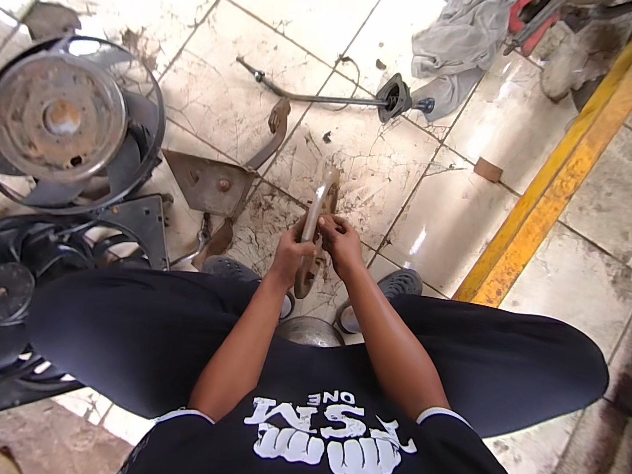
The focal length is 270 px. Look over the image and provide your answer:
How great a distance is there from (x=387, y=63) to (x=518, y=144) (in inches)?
18.68

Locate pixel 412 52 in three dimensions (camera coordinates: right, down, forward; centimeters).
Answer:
(29.4, -56.3, 81.8)

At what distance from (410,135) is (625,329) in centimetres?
80.9

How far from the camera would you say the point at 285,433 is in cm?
30.5

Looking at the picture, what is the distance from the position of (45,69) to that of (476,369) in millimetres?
1064

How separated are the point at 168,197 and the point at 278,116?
1.203ft

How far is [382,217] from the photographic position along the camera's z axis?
2.582 ft

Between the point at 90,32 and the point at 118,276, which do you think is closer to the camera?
the point at 118,276

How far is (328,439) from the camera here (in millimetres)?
306

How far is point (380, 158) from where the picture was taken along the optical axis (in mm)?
801

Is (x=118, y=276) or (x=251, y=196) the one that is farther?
(x=251, y=196)

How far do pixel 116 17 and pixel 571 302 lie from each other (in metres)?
1.515

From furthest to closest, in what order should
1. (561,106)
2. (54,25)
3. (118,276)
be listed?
(561,106), (54,25), (118,276)

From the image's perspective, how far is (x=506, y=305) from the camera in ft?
2.542

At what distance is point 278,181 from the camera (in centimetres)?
77.6

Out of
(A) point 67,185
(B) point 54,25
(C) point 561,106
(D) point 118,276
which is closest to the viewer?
(D) point 118,276

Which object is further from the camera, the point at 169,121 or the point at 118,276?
the point at 169,121

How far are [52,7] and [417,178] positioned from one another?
1115 mm

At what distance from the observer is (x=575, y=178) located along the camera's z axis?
2.152ft

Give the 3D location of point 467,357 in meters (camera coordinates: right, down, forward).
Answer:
(0.235, 0.186, 0.415)

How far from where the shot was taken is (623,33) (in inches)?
33.20

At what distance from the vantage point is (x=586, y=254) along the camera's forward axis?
79.3 centimetres

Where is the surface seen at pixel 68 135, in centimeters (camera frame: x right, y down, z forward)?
(-58.2, -23.8, 62.9)
